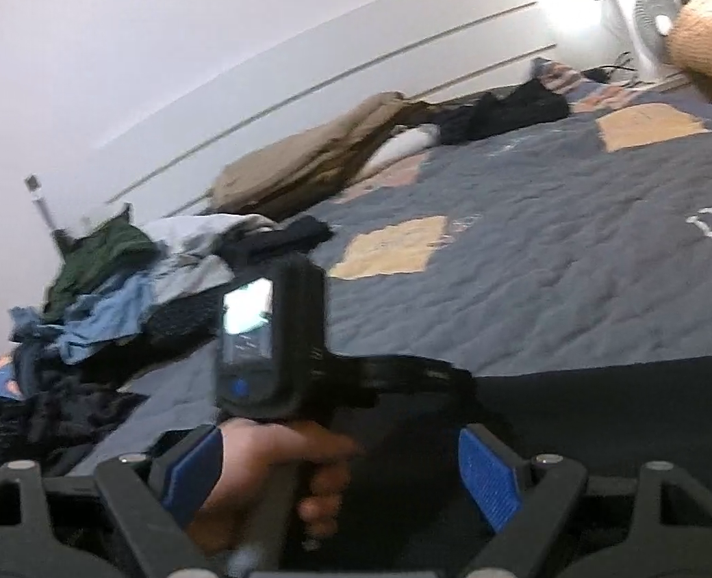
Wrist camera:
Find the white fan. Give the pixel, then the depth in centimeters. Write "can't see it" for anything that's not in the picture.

650,19, 126.6 cm

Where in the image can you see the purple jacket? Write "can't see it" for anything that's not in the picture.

can't see it

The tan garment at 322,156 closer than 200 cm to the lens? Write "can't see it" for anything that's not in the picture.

Yes.

